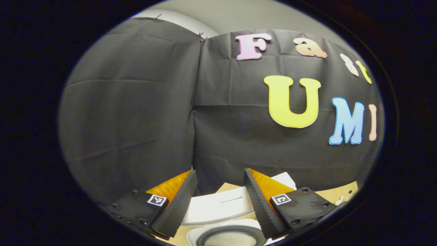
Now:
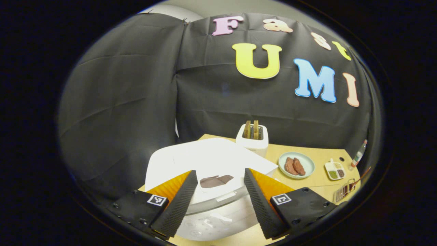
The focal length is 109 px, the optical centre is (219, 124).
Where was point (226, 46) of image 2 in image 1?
[256, 77]
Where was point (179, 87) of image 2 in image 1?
[197, 128]
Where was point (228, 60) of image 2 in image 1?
[259, 101]
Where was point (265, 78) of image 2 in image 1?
[302, 127]
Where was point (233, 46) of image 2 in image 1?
[265, 79]
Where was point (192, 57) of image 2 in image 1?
[213, 90]
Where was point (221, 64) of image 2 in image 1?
[249, 105]
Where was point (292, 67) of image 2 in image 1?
[329, 109]
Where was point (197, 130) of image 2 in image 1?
[217, 178]
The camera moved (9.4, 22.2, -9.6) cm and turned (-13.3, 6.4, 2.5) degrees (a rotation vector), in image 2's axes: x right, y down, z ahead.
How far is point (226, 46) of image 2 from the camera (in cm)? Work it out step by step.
Match in image 1: (256, 77)
Lens distortion: too large to triangulate
Depth by eye ≈ 62.7 cm
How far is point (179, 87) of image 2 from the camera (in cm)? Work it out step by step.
Match in image 1: (197, 128)
Lens distortion: too large to triangulate
Depth by eye ≈ 88.5 cm
